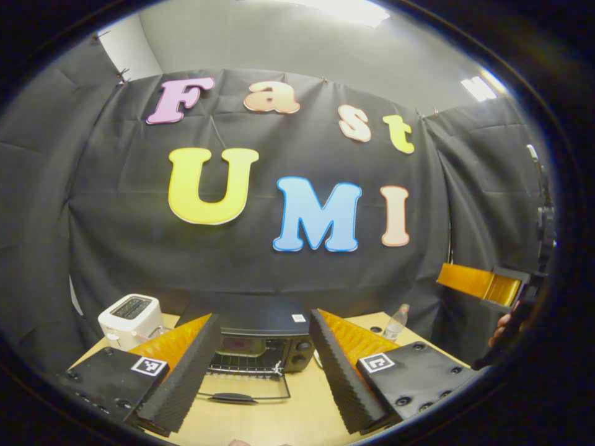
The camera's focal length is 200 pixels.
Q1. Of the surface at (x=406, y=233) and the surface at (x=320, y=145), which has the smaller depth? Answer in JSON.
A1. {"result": "surface at (x=320, y=145)"}

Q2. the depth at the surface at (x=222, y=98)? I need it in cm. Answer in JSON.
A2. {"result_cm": 68.6}

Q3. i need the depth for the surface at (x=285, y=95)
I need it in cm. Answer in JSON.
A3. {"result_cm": 75.1}

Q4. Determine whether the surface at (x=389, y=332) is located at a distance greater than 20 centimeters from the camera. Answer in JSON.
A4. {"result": true}

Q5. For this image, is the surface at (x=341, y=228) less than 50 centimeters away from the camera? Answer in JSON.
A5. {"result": false}

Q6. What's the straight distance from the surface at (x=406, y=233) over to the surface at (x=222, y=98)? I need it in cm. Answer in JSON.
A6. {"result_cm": 113.7}

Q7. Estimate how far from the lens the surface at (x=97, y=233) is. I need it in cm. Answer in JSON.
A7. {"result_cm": 51.2}

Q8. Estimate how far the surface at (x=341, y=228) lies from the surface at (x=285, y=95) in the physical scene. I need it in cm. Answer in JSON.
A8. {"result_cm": 73.5}

